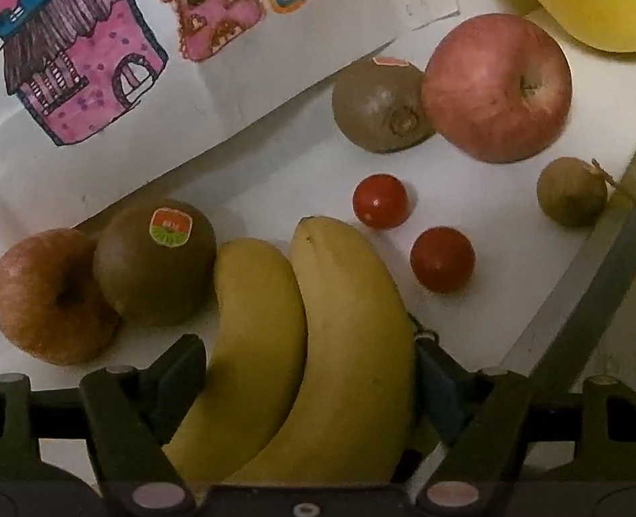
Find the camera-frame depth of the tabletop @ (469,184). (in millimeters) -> 228
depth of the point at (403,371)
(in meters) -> 0.130
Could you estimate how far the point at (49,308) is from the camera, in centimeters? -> 20.0
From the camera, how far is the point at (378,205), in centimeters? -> 21.7
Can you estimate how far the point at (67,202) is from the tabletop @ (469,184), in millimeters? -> 204
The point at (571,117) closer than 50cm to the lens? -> yes
